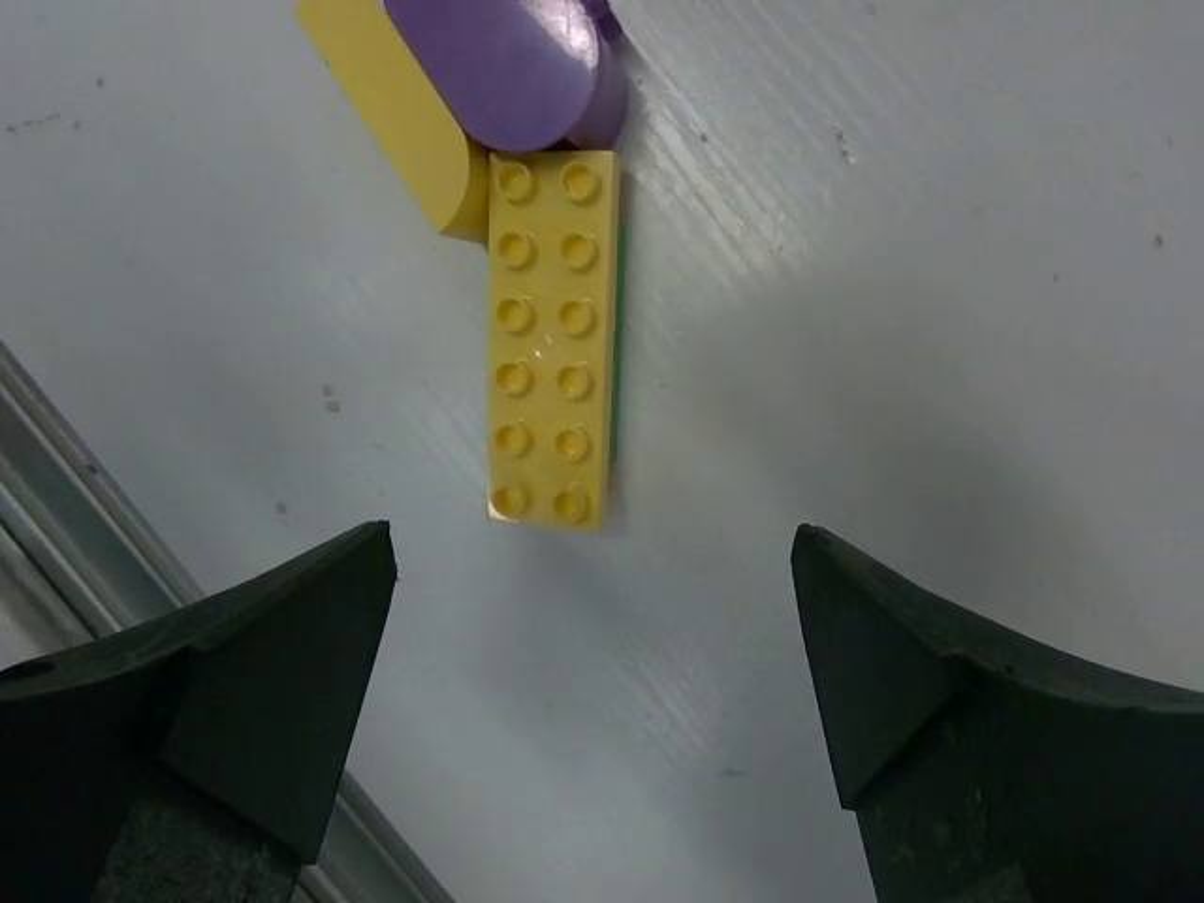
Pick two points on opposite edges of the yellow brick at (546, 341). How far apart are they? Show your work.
Physical span ≈ 3.2 cm
Opposite edges: (490, 341), (612, 341)
Apparent span = 612 - 490 = 122 px
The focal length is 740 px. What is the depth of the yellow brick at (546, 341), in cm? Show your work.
Distance from the camera = focal length * physical span / apparent span = 740 * 3.2 / 122 = 19.4 cm
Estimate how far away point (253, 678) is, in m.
0.09
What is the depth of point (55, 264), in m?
0.23
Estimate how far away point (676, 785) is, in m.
0.22
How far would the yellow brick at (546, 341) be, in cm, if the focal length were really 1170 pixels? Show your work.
Distance from the camera = focal length * physical span / apparent span = 1170 * 3.2 / 122 = 30.7 cm
